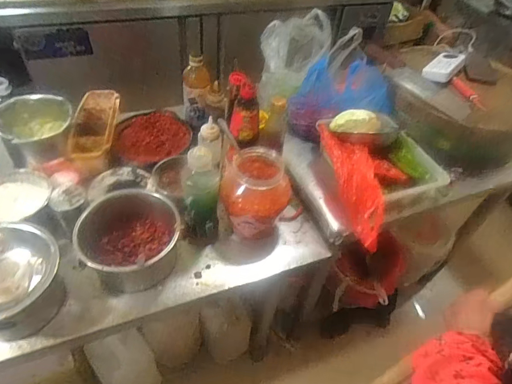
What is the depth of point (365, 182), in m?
0.713
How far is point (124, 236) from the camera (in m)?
0.620
